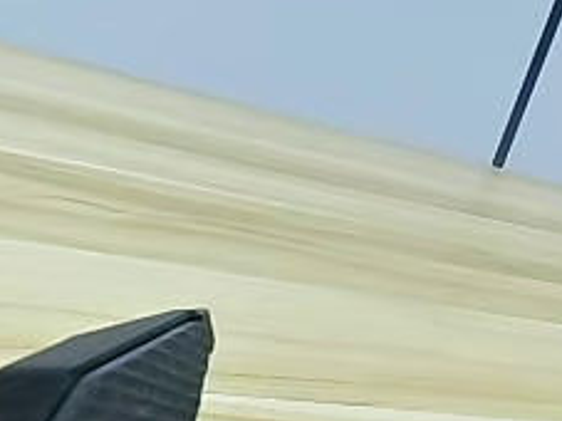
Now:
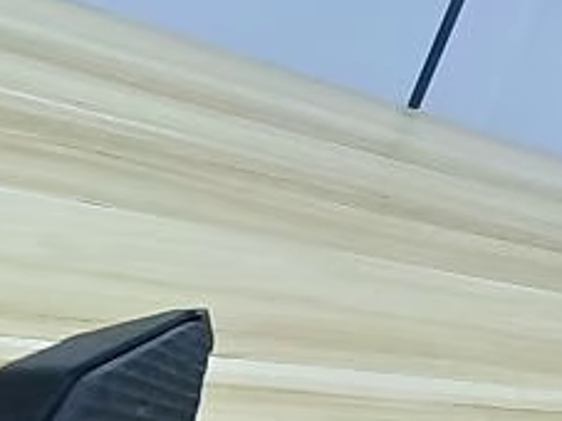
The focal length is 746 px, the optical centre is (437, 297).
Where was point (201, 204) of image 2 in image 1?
[329, 269]
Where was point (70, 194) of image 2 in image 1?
[223, 266]
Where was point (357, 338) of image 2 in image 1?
[476, 385]
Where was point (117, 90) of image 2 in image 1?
[247, 171]
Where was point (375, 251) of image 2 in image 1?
[483, 305]
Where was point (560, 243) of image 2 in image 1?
out of view
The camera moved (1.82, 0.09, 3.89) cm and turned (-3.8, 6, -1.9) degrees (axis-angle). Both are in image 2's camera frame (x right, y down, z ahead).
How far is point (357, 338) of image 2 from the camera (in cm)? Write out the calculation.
Same point in image 1: (476, 385)
Lens distortion: small
With the camera's turn undone = (476, 385) rotated by (3.8, -6, 1.9) degrees = (396, 335)
Shift in x = 396 - 357 = 39 px
Pixels from centre = 396 - 437 = -41 px
Depth = (focal length * move right - pixels from centre * move ahead) / shift = (746 * 1.82 - (-41) * 3.89) / 39 = (1357.72 - (-159.49)) / 39 = 1517.21 / 39 = 38.9 cm
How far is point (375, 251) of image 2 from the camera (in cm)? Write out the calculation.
Same point in image 1: (483, 305)
Lens distortion: small
With the camera's turn undone = (483, 305) rotated by (3.8, -6, 1.9) degrees = (405, 256)
Shift in x = 405 - 375 = 30 px
Pixels from centre = 405 - 437 = -32 px
Depth = (focal length * move right - pixels from centre * move ahead) / shift = (746 * 1.82 - (-32) * 3.89) / 30 = (1357.72 - (-124.48)) / 30 = 1482.2 / 30 = 49.4 cm
